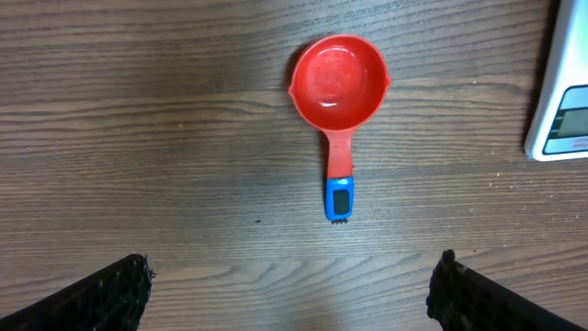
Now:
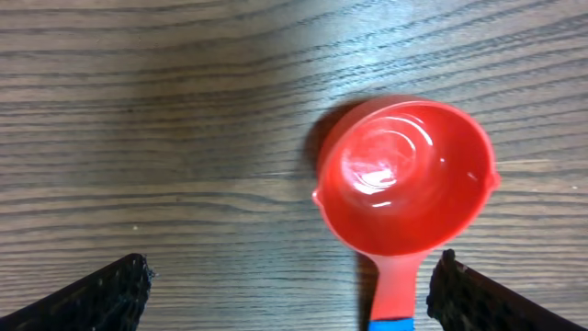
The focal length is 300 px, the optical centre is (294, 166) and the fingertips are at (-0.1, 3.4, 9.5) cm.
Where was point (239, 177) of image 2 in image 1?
[245, 90]
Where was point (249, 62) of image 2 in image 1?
[250, 16]
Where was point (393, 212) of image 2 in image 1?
[339, 109]
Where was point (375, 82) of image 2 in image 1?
[327, 28]
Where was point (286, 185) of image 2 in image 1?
[274, 95]
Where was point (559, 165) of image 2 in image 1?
[441, 82]
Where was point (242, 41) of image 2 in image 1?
[245, 3]
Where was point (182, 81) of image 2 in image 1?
[210, 28]
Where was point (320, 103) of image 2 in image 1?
[294, 42]
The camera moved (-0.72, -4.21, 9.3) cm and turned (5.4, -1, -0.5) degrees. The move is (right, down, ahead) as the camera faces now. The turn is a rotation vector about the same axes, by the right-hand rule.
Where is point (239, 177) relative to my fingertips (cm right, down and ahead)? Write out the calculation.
Same point in image 1: (245, 90)
Lens distortion: small
Without the rotation = (245, 90) rotated by (-5.4, 1, 0.5) degrees = (252, 119)
Parallax in y = 119 - 177 = -58 px
Pixels from centre = 119 - 166 = -47 px
Depth = (focal length * move down - pixels from centre * move ahead) / parallax = (300 * (-4.21) - (-47) * 9.3) / (-58) = (-1263 - (-437.1)) / (-58) = -825.9 / (-58) = 14.2 cm
Right of the camera = (x - centre x) * depth / focal length = (239 - 294) * 14.2 / 300 = -2.6 cm
Down from the camera = (y - centre y) * depth / focal length = (177 - 166) * 14.2 / 300 = 0.5 cm
From the fingertips = (right, down, depth) - fingertips = (-2.6, 0.5, 14.2) - (-0.1, 3.4, 9.5) = (-2.5, -2.9, 4.7) cm
Would closing now pinch that exact spot? no
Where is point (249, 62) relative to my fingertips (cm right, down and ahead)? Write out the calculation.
Same point in image 1: (250, 16)
Lens distortion: small, but there's too little parallax to triangulate reliably
Depth by eye ≈ 12.7 cm
Right of the camera = (x - centre x) * depth / focal length = (249 - 294) * 12.7 / 300 = -1.9 cm
Down from the camera = (y - centre y) * depth / focal length = (62 - 166) * 12.7 / 300 = -4.4 cm
From the fingertips = (right, down, depth) - fingertips = (-1.9, -4.4, 12.7) - (-0.1, 3.4, 9.5) = (-1.8, -7.8, 3.2) cm
Would closing now pinch that exact spot? no
